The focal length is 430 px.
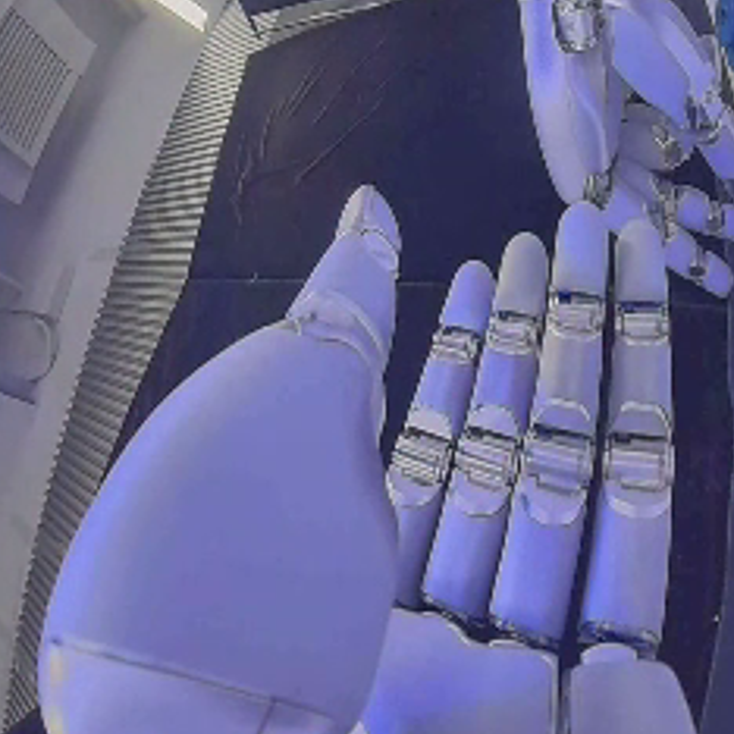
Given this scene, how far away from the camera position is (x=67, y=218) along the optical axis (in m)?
1.669

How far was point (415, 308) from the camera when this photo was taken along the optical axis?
2.659ft

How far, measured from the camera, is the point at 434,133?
2.920 ft

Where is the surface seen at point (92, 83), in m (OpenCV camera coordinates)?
(-1.419, -1.195, 1.743)

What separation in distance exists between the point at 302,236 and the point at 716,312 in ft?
2.835

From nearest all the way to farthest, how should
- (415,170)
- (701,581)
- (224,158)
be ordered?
(701,581) → (415,170) → (224,158)

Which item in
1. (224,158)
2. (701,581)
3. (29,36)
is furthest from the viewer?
(29,36)

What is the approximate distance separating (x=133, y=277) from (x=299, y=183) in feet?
2.305

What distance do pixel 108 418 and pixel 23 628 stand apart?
807mm

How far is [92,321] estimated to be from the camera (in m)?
1.499

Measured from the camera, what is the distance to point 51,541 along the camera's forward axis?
3.928 ft

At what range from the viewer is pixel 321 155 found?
1013mm

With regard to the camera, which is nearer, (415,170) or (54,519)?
(415,170)

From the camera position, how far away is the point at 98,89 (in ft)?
5.769

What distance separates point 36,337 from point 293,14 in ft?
5.139

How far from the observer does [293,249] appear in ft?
3.201

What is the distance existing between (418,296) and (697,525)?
23.26 inches

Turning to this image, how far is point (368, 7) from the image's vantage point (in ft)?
3.611

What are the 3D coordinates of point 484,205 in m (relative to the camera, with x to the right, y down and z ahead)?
(0.234, -0.254, 0.801)

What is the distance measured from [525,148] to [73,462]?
1535mm

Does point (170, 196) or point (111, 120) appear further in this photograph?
point (111, 120)

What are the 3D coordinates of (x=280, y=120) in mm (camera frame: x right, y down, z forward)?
(-240, -562, 1114)

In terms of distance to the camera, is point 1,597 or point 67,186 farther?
point 67,186
